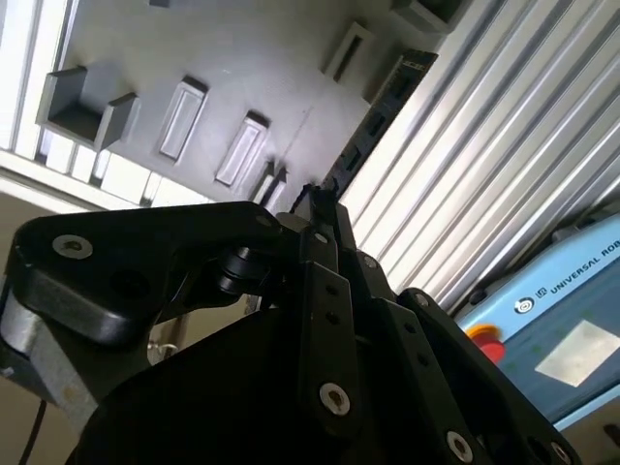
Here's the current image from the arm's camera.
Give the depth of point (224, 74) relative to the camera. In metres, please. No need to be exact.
The camera is 0.25 metres from point (224, 74).
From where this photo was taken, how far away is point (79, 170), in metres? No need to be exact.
About 0.29 metres.
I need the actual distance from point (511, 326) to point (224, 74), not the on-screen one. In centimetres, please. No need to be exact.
My estimate is 32 centimetres.
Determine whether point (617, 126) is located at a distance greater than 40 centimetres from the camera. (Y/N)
N
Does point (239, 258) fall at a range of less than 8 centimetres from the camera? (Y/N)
N
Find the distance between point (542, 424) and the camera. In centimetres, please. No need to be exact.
It's about 8 centimetres away.
